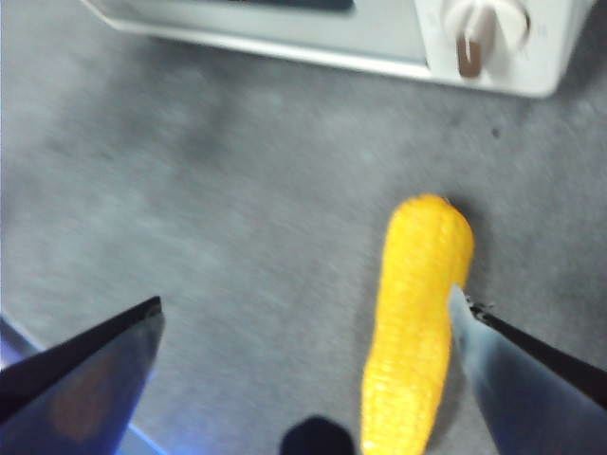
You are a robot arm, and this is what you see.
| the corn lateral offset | Right 6 cm. |
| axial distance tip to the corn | 8 cm. |
